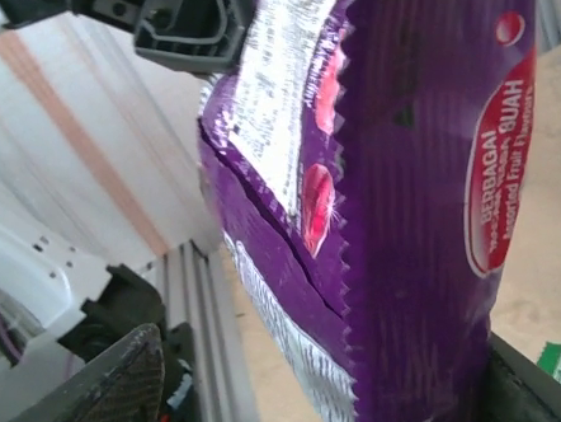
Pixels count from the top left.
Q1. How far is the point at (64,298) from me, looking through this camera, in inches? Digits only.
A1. 17.1

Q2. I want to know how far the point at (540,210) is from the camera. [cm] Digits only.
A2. 49.6

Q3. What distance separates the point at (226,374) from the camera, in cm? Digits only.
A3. 53.8

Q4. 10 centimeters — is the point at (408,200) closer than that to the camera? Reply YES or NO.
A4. YES.

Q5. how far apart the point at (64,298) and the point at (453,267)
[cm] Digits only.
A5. 42.8

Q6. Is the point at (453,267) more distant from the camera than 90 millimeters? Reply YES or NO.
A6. NO.

